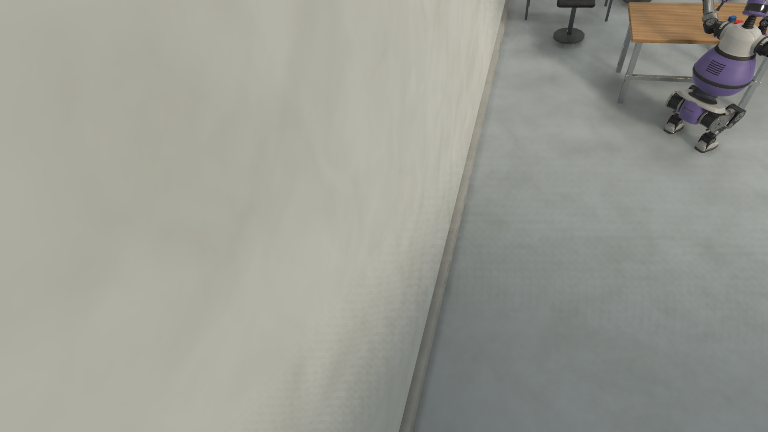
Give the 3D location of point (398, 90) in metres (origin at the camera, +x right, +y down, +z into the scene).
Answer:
(0.055, -0.473, 1.701)

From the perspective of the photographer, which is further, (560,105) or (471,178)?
(560,105)

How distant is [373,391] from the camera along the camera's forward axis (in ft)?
6.419

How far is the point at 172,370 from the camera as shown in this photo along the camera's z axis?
70.2cm

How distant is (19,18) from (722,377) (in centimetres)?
357.0

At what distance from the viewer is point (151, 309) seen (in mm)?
643

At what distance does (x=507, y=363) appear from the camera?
9.802 ft

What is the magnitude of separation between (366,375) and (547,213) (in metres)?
2.510

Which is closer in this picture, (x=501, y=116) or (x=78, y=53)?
(x=78, y=53)

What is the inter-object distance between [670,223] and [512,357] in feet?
5.701

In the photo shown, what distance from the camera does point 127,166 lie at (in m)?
0.571

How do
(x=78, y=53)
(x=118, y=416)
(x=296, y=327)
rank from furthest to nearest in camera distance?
(x=296, y=327)
(x=118, y=416)
(x=78, y=53)

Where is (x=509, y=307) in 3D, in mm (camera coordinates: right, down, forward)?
(904, 659, 3249)

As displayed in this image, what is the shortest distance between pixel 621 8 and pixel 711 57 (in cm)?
265.3

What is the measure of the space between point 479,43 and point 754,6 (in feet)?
6.405

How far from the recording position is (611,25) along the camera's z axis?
217.72 inches

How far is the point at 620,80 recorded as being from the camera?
480.2 centimetres

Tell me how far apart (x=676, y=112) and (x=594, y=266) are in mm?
1860

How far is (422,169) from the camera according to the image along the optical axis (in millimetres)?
2320

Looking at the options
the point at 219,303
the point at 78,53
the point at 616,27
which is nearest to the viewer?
the point at 78,53

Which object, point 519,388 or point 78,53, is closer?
point 78,53

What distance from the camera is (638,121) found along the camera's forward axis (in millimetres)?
4353

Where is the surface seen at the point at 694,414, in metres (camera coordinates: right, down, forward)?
(1.829, 1.169, 2.656)
